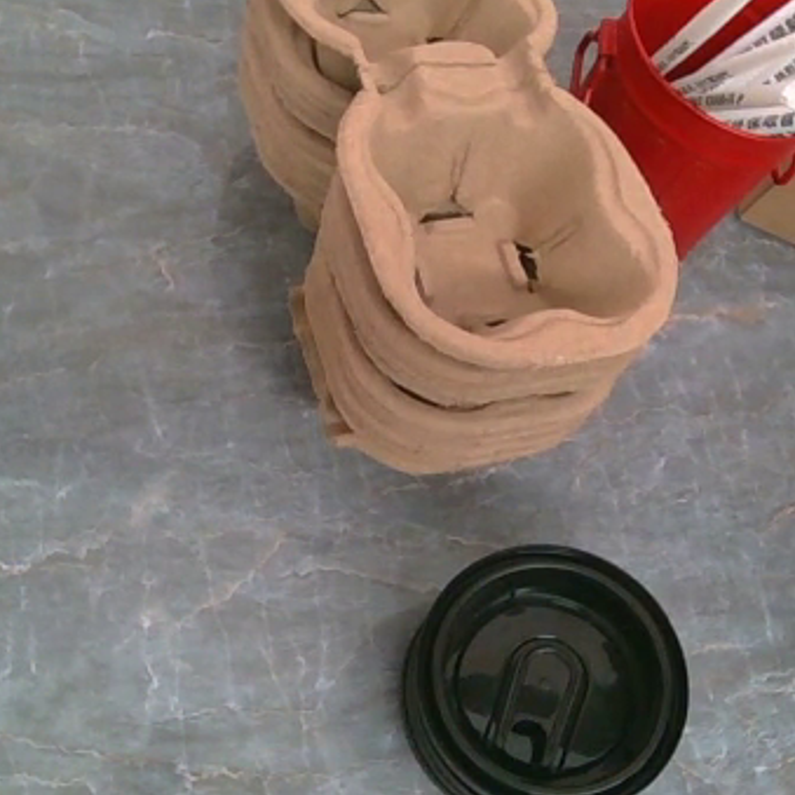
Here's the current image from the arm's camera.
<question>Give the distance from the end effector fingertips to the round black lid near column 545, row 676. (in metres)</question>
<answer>0.232</answer>
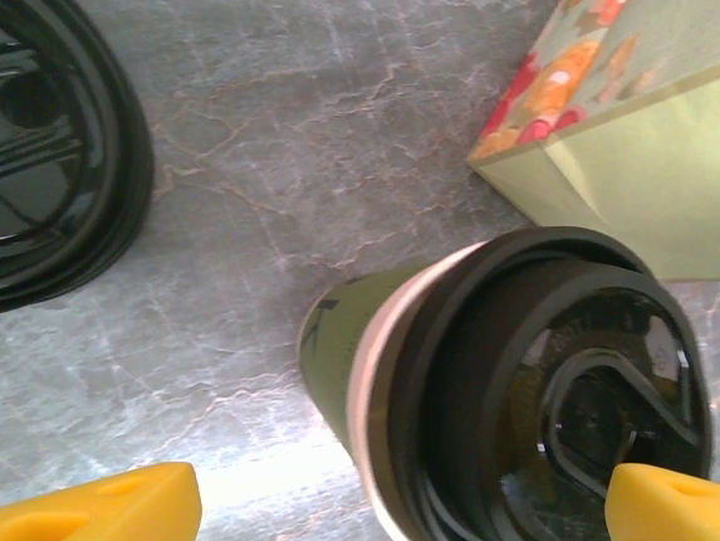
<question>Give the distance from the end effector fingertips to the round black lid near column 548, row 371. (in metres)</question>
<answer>0.040</answer>
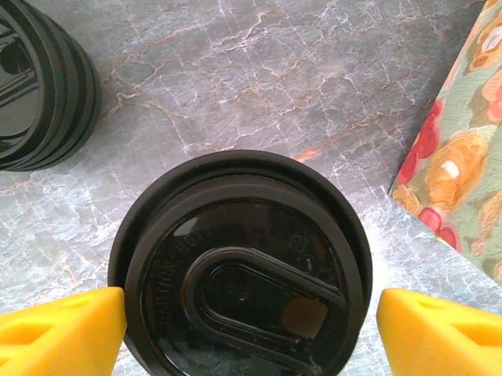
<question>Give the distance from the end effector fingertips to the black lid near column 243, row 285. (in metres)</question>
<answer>0.006</answer>
